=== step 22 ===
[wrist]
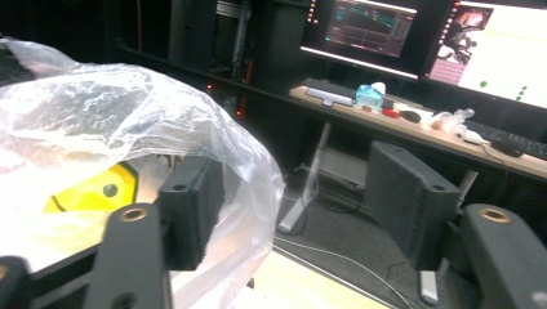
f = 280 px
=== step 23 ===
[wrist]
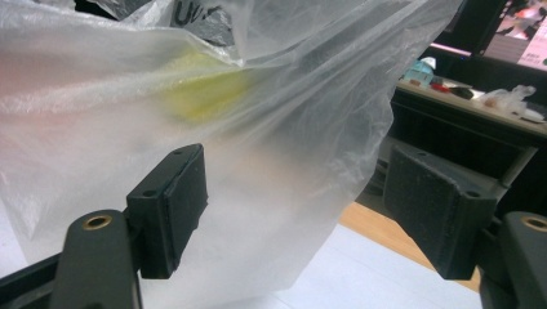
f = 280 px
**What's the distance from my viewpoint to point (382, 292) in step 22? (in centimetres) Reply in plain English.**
Point (382, 292) in step 22 has a depth from the camera of 125 cm.

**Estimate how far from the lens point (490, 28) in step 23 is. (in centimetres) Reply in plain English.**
Along the camera's viewing axis, point (490, 28) in step 23 is 117 cm out.

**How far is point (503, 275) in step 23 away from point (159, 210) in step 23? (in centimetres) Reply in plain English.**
The straight-line distance between point (503, 275) in step 23 and point (159, 210) in step 23 is 8 cm.

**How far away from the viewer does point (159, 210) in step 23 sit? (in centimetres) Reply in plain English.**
Seen from the camera, point (159, 210) in step 23 lies at a depth of 7 cm.

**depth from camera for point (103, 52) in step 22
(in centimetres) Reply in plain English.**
Measured from the camera, point (103, 52) in step 22 is 127 cm away.

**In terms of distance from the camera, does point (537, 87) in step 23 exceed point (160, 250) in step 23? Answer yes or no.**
yes

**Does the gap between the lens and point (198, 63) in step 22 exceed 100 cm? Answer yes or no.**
yes

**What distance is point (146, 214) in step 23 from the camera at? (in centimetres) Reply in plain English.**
The camera sees point (146, 214) in step 23 at a depth of 7 cm.

